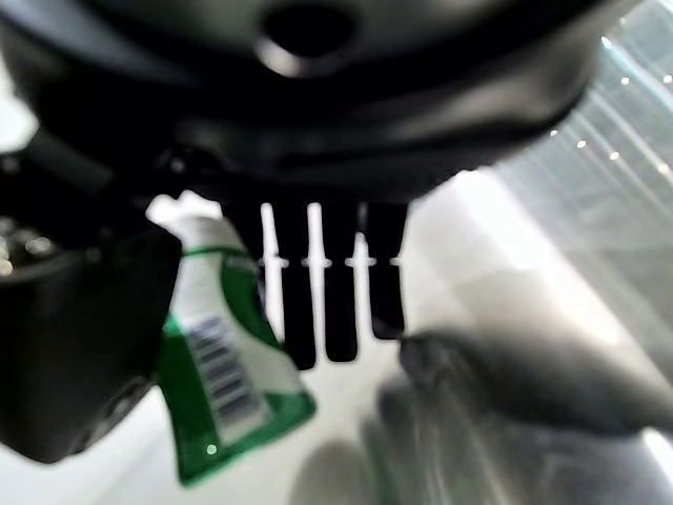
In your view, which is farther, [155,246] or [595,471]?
[595,471]

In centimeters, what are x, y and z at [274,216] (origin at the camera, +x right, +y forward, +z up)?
(-2.0, 10.4, 1.6)

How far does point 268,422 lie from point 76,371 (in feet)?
0.150

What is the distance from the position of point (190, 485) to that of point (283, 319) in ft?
0.170

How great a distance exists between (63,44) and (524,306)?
169 mm

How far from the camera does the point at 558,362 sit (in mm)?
135

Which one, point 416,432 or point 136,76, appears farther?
point 416,432

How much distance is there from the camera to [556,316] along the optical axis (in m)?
0.142

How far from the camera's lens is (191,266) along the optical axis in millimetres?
85

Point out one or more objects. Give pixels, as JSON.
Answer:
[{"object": "can", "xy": [227, 369]}]

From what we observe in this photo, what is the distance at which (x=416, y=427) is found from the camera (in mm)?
130

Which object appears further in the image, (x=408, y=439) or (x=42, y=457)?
(x=408, y=439)

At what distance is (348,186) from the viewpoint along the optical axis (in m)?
0.069

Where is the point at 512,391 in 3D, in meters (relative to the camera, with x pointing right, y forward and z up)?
(0.074, 0.133, -0.054)

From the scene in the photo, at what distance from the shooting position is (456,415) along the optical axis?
128 mm

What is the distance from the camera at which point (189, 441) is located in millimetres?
85

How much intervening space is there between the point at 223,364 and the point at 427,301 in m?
0.109

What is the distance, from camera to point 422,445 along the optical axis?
12.7 cm
